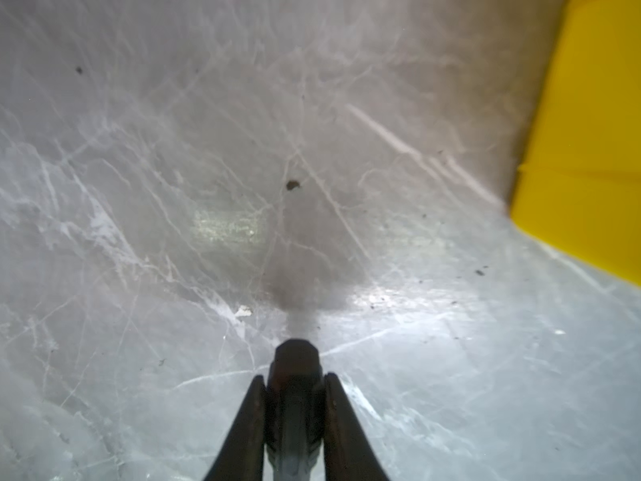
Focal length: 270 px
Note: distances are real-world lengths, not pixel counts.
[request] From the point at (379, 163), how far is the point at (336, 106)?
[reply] roughly 25 millimetres
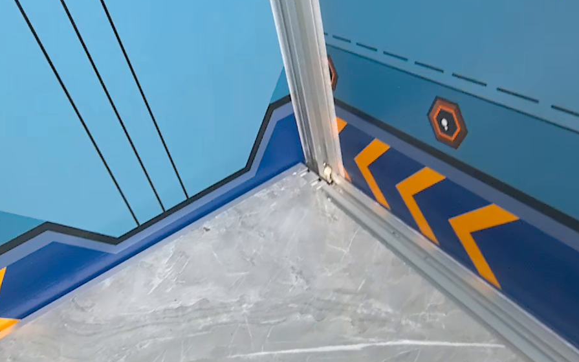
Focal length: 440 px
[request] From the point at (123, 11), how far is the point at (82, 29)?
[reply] roughly 46 millimetres
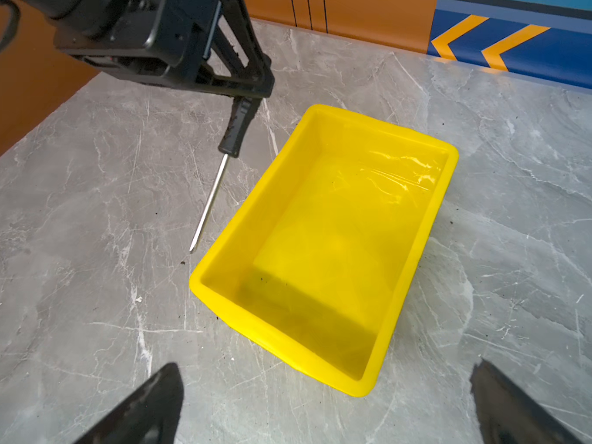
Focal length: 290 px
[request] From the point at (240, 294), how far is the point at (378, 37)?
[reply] roughly 495 millimetres
